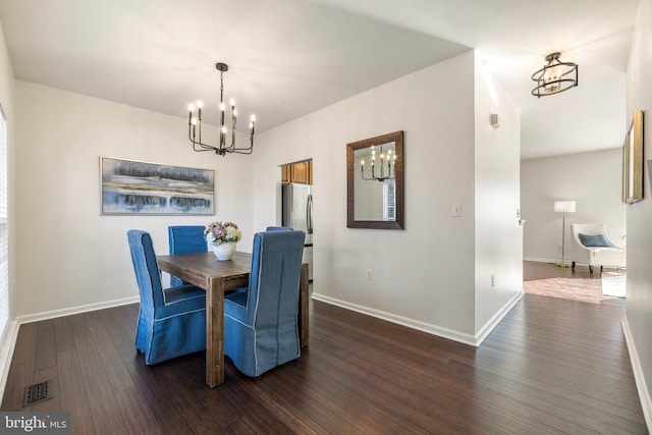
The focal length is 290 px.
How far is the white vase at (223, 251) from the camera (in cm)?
269.5
